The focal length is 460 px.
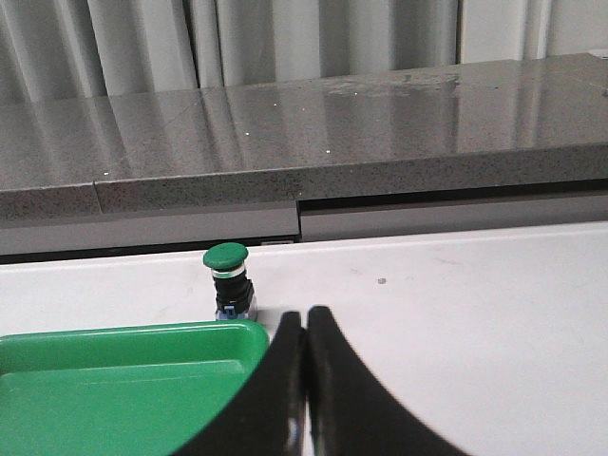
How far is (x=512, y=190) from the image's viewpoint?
536mm

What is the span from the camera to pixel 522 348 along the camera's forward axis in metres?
0.370

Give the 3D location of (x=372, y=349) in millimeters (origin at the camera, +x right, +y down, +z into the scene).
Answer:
(54, 108, 386)

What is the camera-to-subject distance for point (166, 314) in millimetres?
460

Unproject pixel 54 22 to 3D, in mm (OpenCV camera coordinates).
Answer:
(-608, -470, 1127)

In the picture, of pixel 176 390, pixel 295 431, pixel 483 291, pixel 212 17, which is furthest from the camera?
pixel 212 17

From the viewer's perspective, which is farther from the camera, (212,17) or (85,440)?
(212,17)

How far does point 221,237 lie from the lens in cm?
56.9

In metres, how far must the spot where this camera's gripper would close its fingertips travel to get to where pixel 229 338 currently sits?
0.291

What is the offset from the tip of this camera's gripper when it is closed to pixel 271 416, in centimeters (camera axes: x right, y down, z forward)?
(-0.6, -0.2, -4.7)

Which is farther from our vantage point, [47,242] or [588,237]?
[47,242]

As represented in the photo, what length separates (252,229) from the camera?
0.562 meters

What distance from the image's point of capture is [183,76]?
1.130 metres

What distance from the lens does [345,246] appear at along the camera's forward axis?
549mm

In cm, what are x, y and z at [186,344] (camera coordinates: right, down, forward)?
(-10.3, 10.7, 39.6)

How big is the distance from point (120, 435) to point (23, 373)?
0.444ft

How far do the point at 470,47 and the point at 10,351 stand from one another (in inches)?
40.66

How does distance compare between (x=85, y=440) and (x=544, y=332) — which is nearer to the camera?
(x=85, y=440)

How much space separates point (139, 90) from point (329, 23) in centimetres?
49.6

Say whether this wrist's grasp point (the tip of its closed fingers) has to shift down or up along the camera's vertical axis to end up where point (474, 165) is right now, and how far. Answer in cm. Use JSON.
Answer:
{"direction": "up", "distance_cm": 8.9}

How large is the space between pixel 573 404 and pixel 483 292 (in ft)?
0.452

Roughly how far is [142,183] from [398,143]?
305 mm

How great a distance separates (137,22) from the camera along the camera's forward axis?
1.113 metres

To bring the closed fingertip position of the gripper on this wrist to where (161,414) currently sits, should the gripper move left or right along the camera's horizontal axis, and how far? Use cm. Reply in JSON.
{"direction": "left", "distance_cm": 11.0}

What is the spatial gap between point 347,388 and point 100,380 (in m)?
0.375

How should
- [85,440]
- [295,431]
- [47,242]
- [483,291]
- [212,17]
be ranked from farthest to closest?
[212,17], [47,242], [483,291], [85,440], [295,431]

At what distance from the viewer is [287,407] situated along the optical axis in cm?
7.3
